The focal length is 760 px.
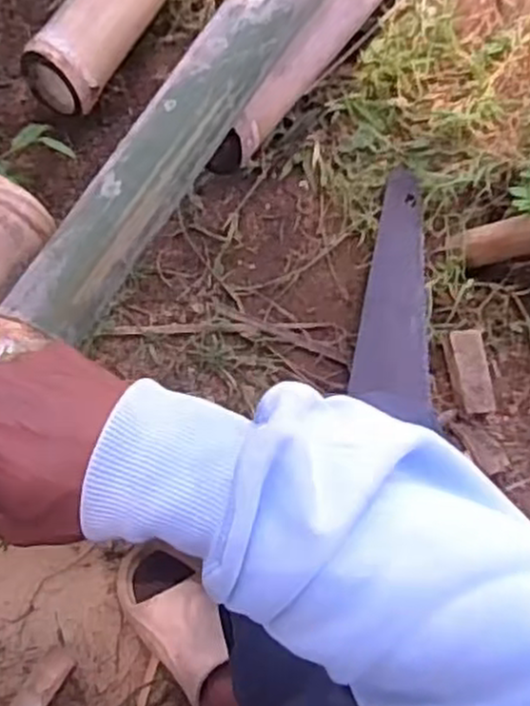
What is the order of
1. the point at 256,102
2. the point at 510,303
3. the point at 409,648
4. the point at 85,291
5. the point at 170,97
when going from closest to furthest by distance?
the point at 409,648 → the point at 85,291 → the point at 170,97 → the point at 256,102 → the point at 510,303

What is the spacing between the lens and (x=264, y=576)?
0.292 metres

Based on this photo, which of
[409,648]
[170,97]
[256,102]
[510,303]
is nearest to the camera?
[409,648]

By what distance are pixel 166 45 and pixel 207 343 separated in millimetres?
348

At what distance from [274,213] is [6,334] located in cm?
40.0

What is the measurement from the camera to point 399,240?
84.2 cm

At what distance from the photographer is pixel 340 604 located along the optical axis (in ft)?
0.939

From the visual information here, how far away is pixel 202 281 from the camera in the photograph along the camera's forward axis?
858 millimetres

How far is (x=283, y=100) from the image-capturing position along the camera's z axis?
79.3 cm

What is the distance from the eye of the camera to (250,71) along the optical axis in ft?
2.275

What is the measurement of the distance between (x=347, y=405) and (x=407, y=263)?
0.497 m

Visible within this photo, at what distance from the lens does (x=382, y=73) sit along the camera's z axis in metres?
0.904

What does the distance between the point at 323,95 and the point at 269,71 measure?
0.179m

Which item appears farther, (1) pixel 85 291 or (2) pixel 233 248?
(2) pixel 233 248

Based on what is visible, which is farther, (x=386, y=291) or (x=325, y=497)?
(x=386, y=291)

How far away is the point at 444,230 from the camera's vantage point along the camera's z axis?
0.868 meters

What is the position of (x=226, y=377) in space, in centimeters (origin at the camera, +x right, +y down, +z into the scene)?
(-4.2, 2.8, 82.0)

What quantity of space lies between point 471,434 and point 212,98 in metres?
0.413

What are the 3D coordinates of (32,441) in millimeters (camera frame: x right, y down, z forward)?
(-97, 36, 308)

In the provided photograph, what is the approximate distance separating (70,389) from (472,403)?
1.865 ft

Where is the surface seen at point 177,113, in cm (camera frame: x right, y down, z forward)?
(-7.4, -19.1, 65.6)

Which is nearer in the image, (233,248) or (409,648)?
(409,648)

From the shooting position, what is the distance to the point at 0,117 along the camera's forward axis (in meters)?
0.893
